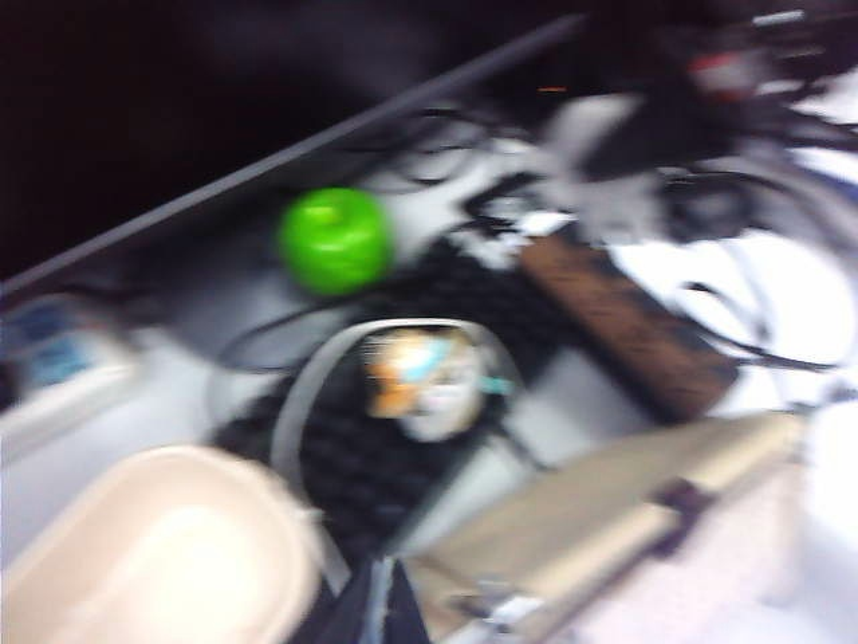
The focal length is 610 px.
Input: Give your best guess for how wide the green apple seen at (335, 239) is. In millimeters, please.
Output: 83 millimeters
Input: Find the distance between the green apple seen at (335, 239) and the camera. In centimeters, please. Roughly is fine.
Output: 43 centimeters
